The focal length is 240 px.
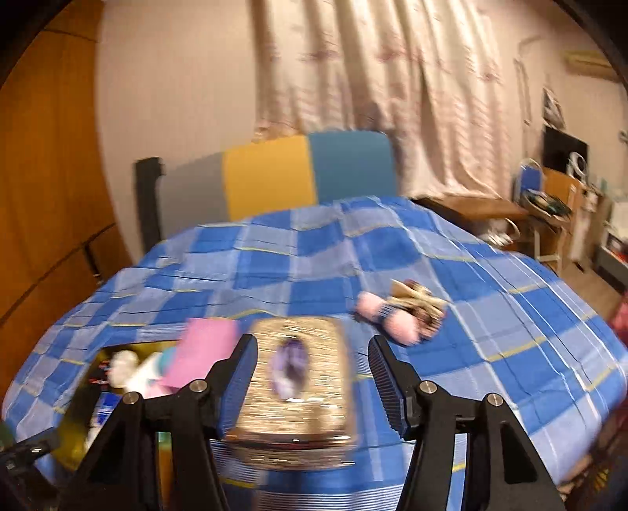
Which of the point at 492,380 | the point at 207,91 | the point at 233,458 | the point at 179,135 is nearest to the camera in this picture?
the point at 233,458

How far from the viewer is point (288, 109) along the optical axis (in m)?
0.98

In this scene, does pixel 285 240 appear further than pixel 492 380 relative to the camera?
Yes

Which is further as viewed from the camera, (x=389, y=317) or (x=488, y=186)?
(x=488, y=186)

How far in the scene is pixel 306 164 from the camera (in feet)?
3.13

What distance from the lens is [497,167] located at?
1030 millimetres

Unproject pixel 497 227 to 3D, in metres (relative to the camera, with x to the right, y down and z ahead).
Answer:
(0.938, -0.243, 0.943)

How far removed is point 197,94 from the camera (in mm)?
919

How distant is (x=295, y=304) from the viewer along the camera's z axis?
492 millimetres

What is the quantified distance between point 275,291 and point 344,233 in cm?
30.3

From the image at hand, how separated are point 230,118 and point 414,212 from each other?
3.322ft

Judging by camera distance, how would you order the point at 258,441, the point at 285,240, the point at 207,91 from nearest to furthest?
the point at 258,441 < the point at 285,240 < the point at 207,91

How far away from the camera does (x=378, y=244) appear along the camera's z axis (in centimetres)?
63.9

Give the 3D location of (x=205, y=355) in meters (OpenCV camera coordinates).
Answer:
(-0.106, 0.080, 0.215)

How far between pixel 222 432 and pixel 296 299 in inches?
17.54

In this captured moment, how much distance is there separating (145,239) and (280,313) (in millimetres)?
1089

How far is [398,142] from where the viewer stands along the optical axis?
98.9cm

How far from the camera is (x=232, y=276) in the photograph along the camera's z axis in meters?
0.65

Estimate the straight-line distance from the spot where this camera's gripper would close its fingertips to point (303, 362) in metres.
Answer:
0.12

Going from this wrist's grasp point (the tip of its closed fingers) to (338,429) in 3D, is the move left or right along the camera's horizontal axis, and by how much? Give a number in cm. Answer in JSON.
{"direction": "right", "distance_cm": 2.0}

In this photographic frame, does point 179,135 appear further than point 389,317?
Yes

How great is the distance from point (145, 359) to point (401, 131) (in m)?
1.27

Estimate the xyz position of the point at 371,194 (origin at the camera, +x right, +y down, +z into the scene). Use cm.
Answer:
(26.1, -35.5, 100.3)

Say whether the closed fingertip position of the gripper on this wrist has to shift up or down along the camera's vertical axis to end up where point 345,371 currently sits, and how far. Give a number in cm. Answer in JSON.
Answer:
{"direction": "down", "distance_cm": 5.8}

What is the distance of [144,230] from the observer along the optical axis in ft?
3.52

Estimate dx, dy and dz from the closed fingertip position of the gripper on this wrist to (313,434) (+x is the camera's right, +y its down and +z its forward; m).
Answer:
(0.000, 0.093, 0.037)

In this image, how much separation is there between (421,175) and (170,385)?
4.335ft
